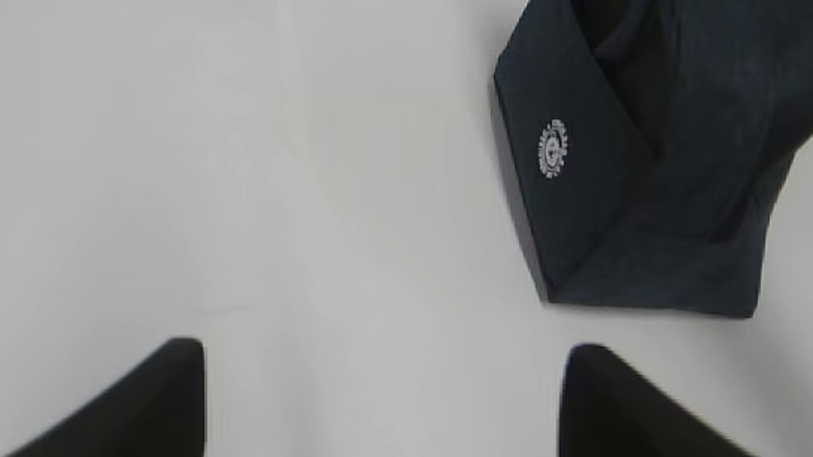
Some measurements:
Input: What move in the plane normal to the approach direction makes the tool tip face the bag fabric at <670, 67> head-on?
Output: 129 millimetres to the right and 4 millimetres up
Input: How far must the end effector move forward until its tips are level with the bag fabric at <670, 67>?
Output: Approx. 224 millimetres
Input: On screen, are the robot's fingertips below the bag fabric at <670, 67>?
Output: Yes
